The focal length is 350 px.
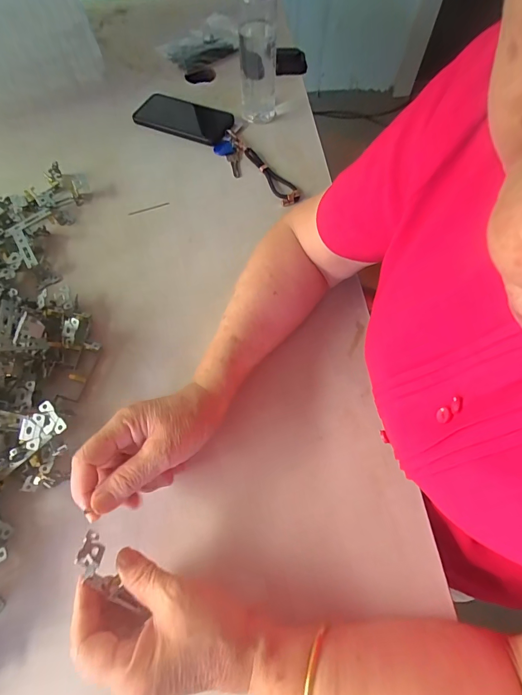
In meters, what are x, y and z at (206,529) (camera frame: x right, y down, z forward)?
(-0.052, 0.175, 0.340)

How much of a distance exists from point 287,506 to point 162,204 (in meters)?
0.455

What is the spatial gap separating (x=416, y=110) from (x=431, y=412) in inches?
8.74

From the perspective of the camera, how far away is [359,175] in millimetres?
321

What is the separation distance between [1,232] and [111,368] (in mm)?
249

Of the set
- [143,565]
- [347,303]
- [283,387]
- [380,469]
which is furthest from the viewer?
[347,303]

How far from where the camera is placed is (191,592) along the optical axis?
0.259 metres

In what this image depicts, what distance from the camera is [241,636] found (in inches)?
9.90

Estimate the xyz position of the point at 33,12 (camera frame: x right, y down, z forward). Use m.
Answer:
(-0.337, -0.496, 0.524)

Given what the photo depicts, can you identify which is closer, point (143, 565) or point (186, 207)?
point (143, 565)

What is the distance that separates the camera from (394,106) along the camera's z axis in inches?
75.95

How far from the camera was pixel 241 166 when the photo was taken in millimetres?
571

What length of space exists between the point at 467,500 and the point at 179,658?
0.224 metres

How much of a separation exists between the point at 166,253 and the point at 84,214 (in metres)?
0.145

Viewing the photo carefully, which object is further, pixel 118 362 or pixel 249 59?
pixel 249 59

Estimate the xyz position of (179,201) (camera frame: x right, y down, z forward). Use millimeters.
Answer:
(-124, -223, 538)

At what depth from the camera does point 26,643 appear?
0.307 m

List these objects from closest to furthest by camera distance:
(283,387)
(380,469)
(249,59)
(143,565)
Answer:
(143,565), (380,469), (283,387), (249,59)

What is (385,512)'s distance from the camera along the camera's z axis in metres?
0.352

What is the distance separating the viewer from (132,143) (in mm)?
601

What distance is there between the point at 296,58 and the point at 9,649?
3.009 ft

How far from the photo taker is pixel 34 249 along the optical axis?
1.577 ft

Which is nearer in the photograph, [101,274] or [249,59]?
[101,274]
